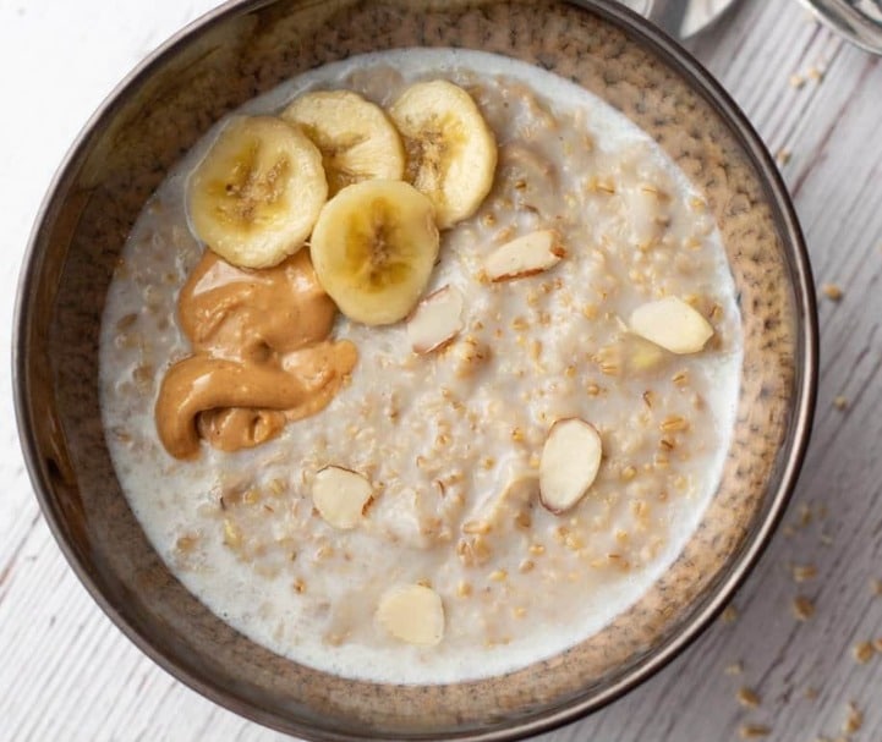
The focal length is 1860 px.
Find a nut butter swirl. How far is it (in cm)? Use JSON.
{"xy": [251, 355], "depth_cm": 38.4}
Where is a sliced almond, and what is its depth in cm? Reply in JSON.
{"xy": [569, 463], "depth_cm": 38.0}
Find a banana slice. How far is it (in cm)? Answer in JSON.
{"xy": [257, 192], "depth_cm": 38.8}
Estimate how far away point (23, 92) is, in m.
0.406
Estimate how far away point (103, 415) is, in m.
0.395
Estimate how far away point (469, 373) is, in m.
0.383
